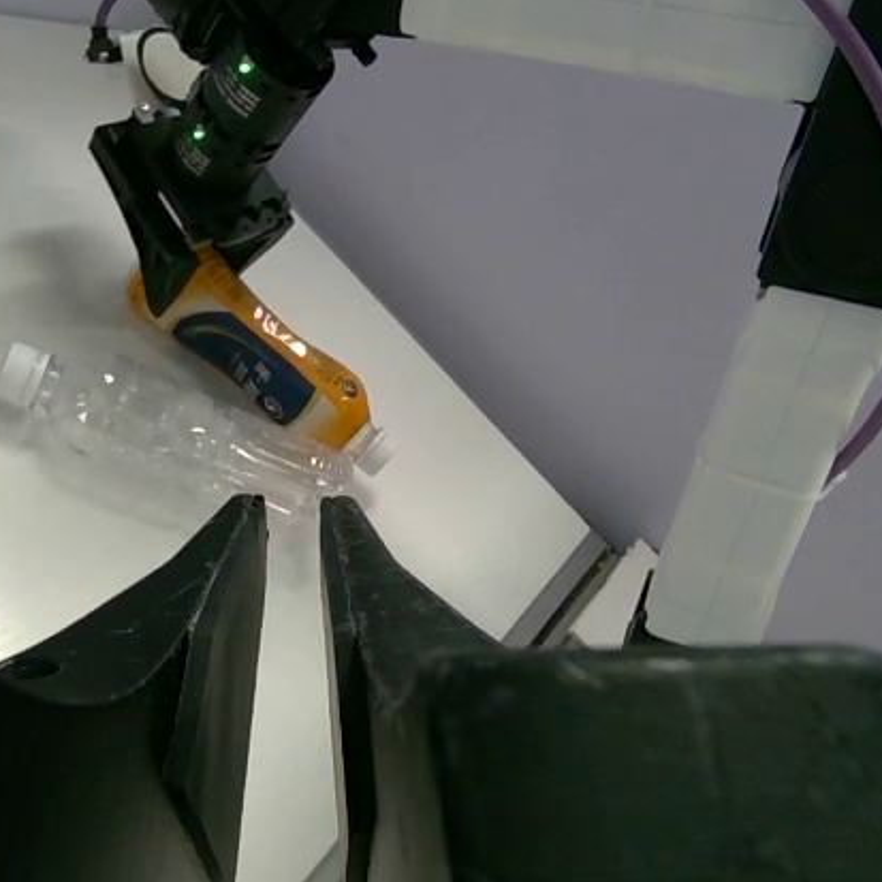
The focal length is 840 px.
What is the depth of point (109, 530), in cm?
45.4
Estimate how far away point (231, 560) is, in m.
0.110
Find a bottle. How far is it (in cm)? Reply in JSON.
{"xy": [114, 411], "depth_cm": 51.1}
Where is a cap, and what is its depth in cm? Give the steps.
Pixel: (24, 368)
Edges: (11, 402), (32, 349)
Span in the image = √((32 − 11)² + (402 − 349)²) = 57 px
Real span ≈ 3.1 cm
Depth = focal length × real span ÷ span in the image = 840 × 3.1 ÷ 57 = 45.7 cm
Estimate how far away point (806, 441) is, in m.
0.369
